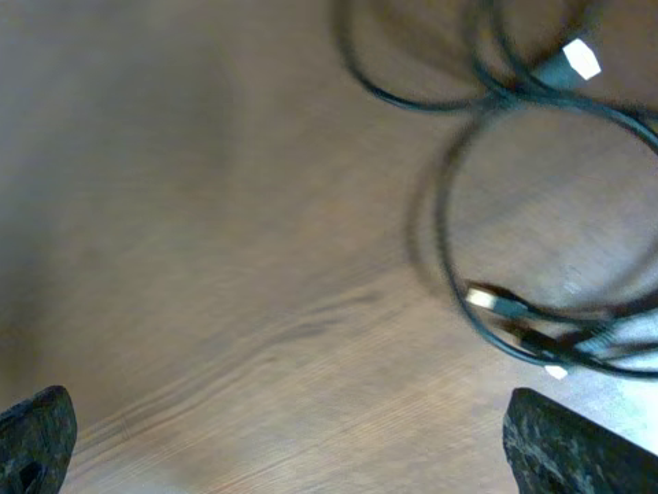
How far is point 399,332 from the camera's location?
323 millimetres

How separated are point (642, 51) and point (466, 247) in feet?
0.498

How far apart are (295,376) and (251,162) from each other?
6.65 inches

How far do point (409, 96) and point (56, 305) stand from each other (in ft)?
1.175

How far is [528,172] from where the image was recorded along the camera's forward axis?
296 mm

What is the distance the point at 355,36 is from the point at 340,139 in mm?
72

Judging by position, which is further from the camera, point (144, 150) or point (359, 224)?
point (144, 150)

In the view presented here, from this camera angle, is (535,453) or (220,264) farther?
(220,264)

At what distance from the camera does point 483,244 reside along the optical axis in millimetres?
305

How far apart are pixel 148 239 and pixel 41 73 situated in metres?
0.186

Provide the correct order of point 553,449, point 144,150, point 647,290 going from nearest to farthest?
point 553,449 → point 647,290 → point 144,150

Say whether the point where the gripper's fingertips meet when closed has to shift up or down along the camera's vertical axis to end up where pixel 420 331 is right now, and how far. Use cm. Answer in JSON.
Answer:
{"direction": "down", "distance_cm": 2.5}

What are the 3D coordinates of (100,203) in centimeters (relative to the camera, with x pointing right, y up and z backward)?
(-20.1, 3.8, -37.6)

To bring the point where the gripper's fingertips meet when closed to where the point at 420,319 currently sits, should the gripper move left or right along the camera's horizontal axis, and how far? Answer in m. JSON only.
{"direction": "right", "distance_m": 0.071}

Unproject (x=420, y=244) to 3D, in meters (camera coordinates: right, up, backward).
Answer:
(0.063, 0.001, -0.315)

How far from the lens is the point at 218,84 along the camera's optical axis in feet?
1.120

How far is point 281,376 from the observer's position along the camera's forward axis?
34.7cm

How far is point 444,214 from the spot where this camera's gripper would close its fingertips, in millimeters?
239

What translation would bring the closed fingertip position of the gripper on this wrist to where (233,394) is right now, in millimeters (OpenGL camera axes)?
(-70, -86, -264)

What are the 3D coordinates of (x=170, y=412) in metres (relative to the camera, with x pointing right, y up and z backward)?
(-0.137, -0.143, -0.375)

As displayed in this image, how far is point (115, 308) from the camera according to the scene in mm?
380

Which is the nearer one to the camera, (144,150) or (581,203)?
(581,203)

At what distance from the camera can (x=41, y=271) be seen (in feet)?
1.304

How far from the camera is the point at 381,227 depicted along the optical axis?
1.051ft

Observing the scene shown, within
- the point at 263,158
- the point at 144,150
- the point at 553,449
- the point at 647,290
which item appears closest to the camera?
the point at 553,449

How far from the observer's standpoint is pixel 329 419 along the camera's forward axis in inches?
13.41
